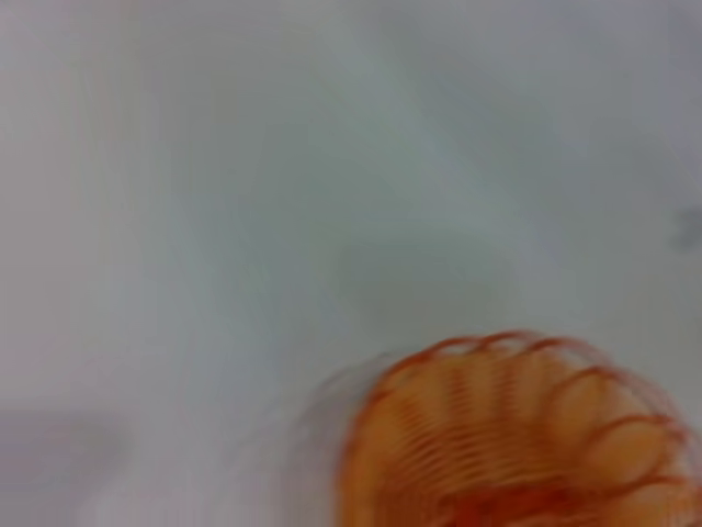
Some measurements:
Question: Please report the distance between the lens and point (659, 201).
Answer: 472 millimeters

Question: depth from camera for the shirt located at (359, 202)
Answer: Shirt not visible

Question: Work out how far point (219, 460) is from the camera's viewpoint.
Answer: 276 millimeters

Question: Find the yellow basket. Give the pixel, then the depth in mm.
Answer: (516, 439), 318 millimeters

